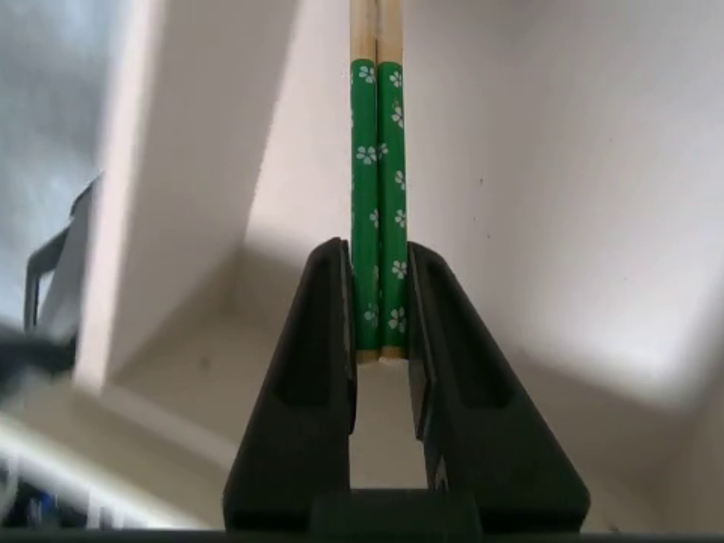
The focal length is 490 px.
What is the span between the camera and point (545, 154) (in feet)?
0.97

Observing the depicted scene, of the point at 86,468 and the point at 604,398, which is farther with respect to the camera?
the point at 604,398

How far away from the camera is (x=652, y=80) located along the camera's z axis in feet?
0.86

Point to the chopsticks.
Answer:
[376,136]

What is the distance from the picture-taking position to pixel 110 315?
24.1 centimetres

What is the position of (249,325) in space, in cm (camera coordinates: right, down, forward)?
(-8.5, 4.1, 37.0)

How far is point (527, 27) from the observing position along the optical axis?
0.27m

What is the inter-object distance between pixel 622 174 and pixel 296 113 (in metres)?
0.20

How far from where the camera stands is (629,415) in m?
0.32

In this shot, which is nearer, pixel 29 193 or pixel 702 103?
pixel 702 103

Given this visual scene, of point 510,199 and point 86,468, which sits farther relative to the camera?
point 510,199

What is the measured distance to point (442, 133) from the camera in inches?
12.07

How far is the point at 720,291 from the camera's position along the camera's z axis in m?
0.29

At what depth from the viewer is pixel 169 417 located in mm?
260

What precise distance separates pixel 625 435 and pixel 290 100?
30.8 centimetres

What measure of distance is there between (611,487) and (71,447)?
1.061 ft

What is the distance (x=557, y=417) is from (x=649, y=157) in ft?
0.57

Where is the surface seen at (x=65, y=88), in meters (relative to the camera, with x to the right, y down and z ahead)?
(-0.478, -0.296, 0.766)
